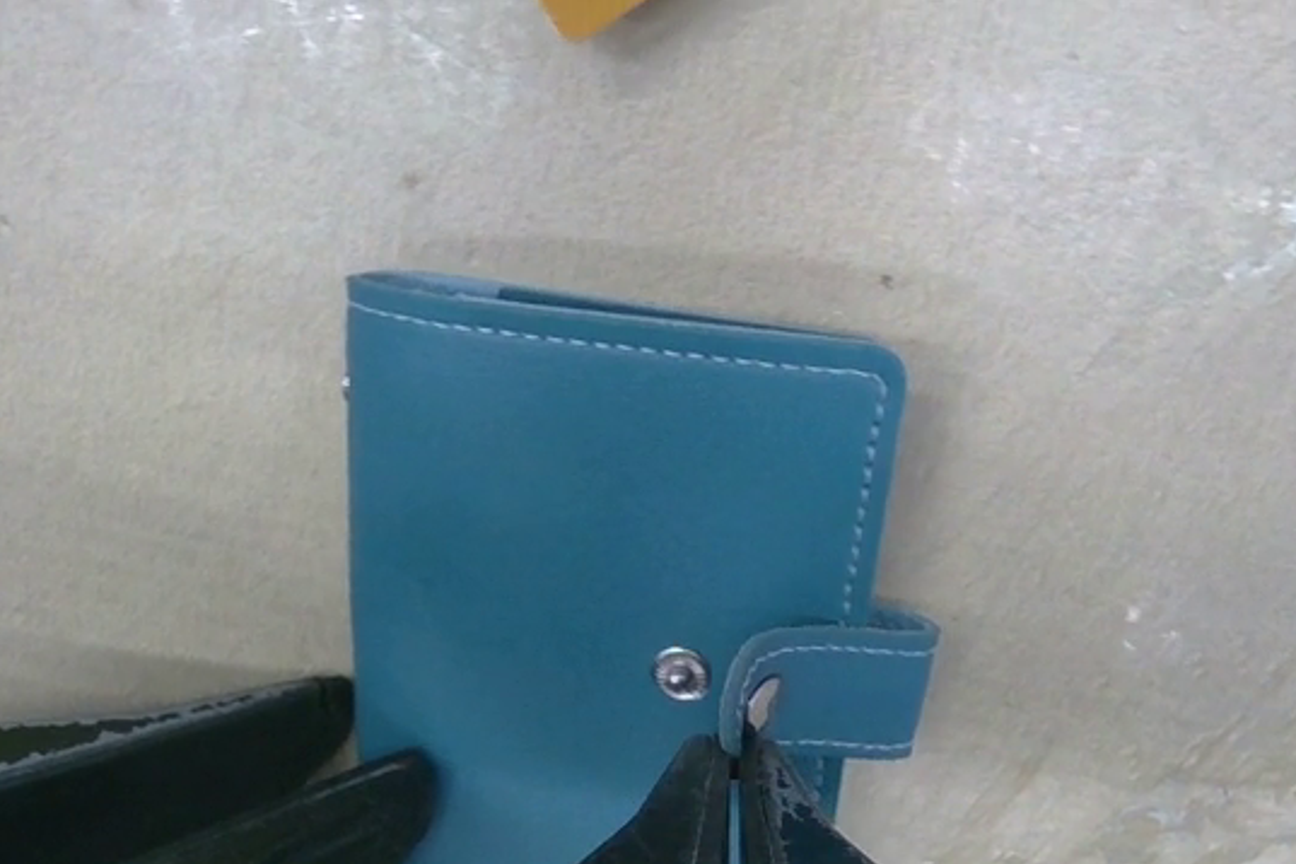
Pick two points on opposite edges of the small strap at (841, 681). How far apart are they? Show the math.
True span ~ 2.9 cm
Opposite edges: (727, 681), (927, 681)
Span in pixels = 927 - 727 = 200 px
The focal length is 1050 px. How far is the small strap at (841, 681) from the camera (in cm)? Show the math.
Depth = focal length * true span / span in pixels = 1050 * 2.9 / 200 = 15.2 cm
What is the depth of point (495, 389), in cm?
14.2
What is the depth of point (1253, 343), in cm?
15.0
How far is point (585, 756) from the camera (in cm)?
16.2
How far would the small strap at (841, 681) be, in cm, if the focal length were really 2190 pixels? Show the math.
Depth = focal length * true span / span in pixels = 2190 * 2.9 / 200 = 31.8 cm
